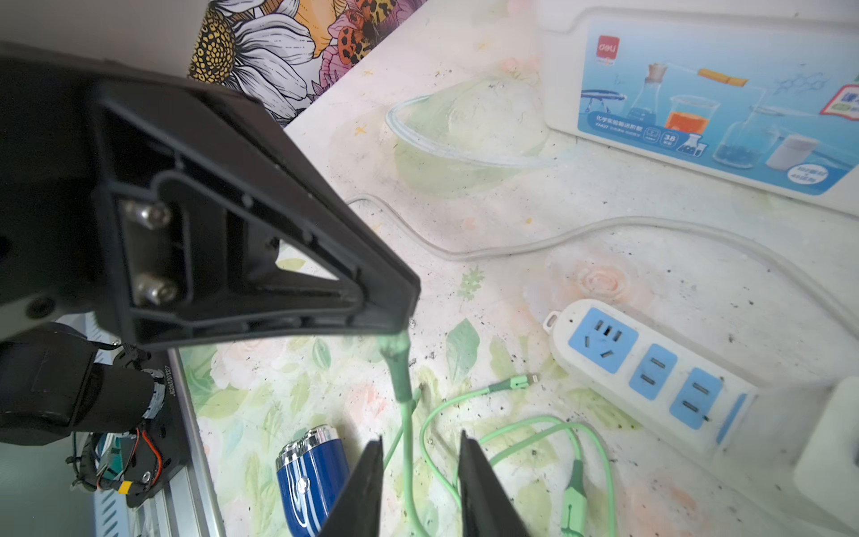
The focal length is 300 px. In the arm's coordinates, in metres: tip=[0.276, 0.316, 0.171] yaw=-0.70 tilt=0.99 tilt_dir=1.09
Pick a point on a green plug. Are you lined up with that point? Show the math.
Green plug: at (574, 509)
Going straight down, the gripper lands at: (489, 452)
Error right in the picture ≈ 0.054 m
Error up in the picture ≈ -0.032 m
Picture right, in the arm's axes = (cos(yaw), sin(yaw)) = (cos(-0.70), sin(-0.70)) = (0.765, -0.644)
Picture up, in the arm's axes = (-sin(yaw), cos(yaw)) = (0.644, 0.765)
Move = error right × picture right + error up × picture up = 0.054 × (0.765, -0.644) + (-0.032) × (0.644, 0.765) = (0.021, -0.059) m
Target = tip + move = (0.276, 0.316) + (0.021, -0.059) = (0.297, 0.257) m
Length of the move = √(0.021² + (-0.059)²) = 0.063 m
Lined up (within 0.02 m)? 0.063 ≥ 0.02, so no
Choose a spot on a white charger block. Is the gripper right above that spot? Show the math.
White charger block: at (774, 441)
Going straight down, the gripper lands at: (489, 452)
Error right in the picture ≈ 0.162 m
Error up in the picture ≈ 0.006 m
Picture right, in the arm's axes = (cos(yaw), sin(yaw)) = (cos(-0.70), sin(-0.70)) = (0.765, -0.644)
Picture up, in the arm's axes = (-sin(yaw), cos(yaw)) = (0.644, 0.765)
Move = error right × picture right + error up × picture up = 0.162 × (0.765, -0.644) + 0.006 × (0.644, 0.765) = (0.128, -0.100) m
Target = tip + move = (0.276, 0.316) + (0.128, -0.100) = (0.404, 0.216) m
Length of the move = √(0.128² + (-0.100)²) = 0.162 m
Lined up (within 0.02 m)? 0.162 ≥ 0.02, so no
